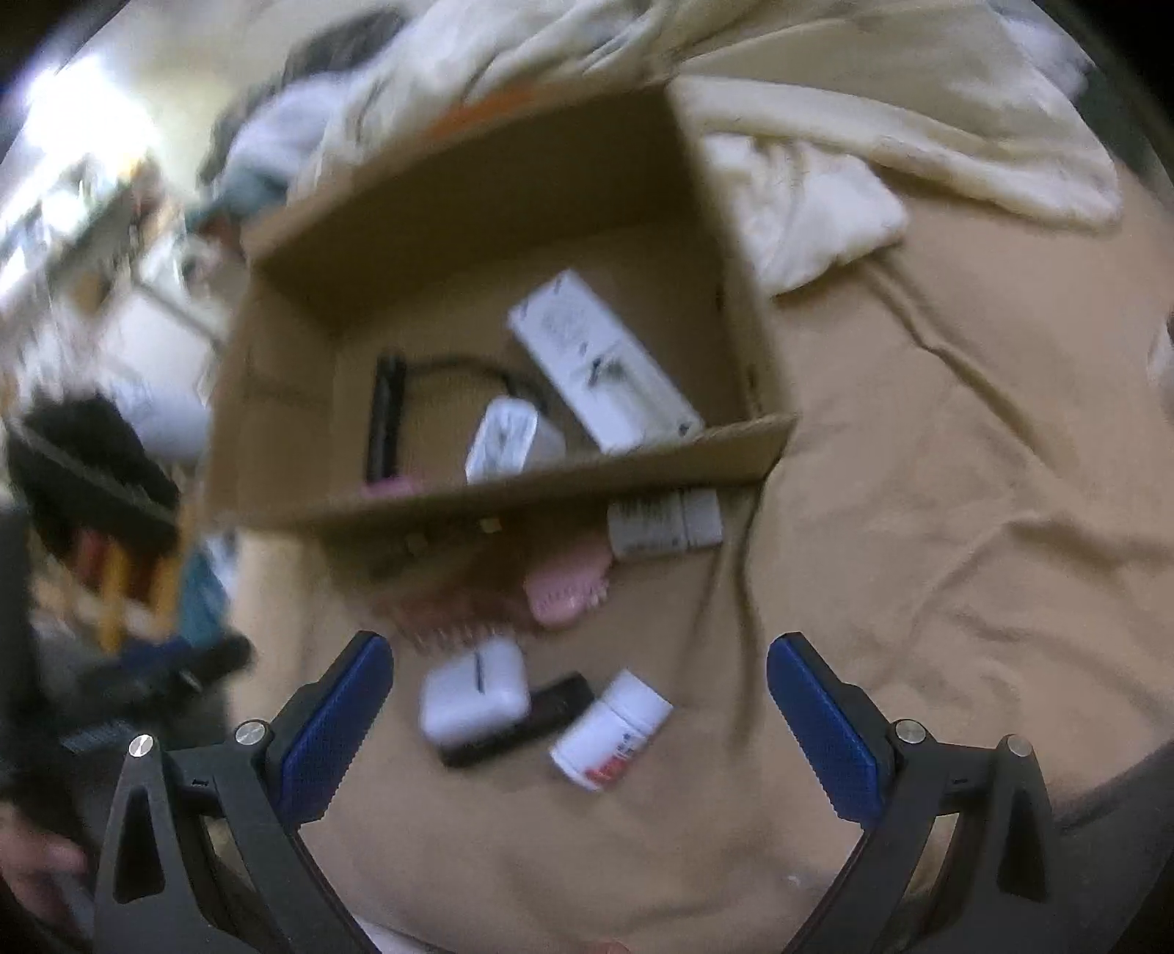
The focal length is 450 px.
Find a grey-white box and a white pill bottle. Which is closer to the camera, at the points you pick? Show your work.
Grey-white box: at (664, 521), depth: about 18.6 cm
White pill bottle: at (608, 730), depth: about 15.2 cm
Depths: 15.2 < 18.6
Answer: white pill bottle
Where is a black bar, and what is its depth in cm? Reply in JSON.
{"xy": [529, 722], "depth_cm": 18.0}
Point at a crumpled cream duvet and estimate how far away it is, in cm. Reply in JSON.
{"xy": [807, 169], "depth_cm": 20.7}
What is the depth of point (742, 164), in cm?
22.7
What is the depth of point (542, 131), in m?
0.168
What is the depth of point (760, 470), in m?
0.175
